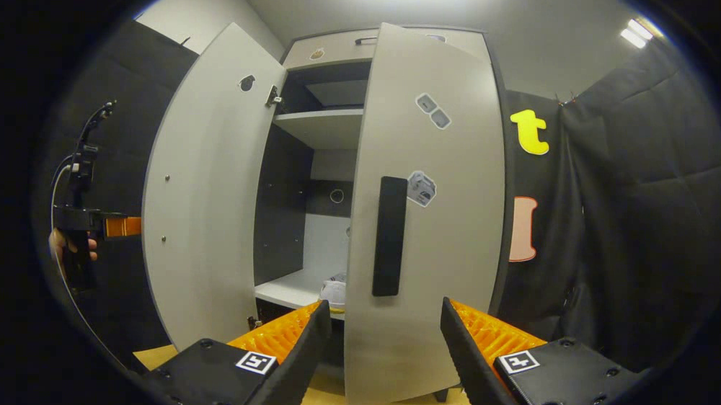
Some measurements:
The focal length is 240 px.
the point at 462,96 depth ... 323 mm
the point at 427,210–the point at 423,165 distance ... 70 mm
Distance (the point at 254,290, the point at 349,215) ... 366 mm
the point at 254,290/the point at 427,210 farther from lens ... the point at 254,290
